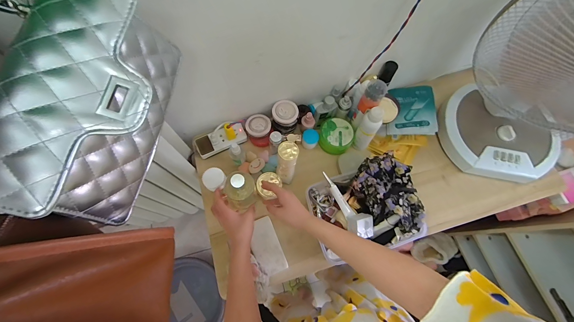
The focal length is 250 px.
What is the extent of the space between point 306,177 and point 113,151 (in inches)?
21.98

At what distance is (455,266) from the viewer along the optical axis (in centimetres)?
127.8

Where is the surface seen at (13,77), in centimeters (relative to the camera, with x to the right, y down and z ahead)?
(-19.2, -5.9, 17.5)

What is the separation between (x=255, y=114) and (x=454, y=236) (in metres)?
1.23

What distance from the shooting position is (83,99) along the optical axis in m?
0.19

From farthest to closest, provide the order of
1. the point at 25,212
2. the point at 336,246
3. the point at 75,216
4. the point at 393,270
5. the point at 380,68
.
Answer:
the point at 380,68 → the point at 336,246 → the point at 393,270 → the point at 75,216 → the point at 25,212

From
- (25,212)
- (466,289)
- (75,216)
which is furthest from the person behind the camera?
(466,289)

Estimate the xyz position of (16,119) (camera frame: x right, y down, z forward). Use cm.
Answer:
(-18.7, -2.9, 17.2)

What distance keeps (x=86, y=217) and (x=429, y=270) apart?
0.41 metres

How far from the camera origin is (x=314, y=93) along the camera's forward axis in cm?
72.6

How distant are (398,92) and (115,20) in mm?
794

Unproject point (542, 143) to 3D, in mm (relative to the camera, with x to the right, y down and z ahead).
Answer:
(693, -48, 674)

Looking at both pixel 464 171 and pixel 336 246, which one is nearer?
pixel 336 246

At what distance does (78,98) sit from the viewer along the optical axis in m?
0.19

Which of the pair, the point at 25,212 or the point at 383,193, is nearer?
the point at 25,212

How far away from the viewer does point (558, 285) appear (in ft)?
2.96

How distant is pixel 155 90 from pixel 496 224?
1.34 metres

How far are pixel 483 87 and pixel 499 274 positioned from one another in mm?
979

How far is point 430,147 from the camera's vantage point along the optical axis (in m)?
0.78

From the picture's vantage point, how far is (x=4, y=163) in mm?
167

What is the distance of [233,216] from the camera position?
496 millimetres

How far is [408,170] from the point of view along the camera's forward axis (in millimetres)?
622
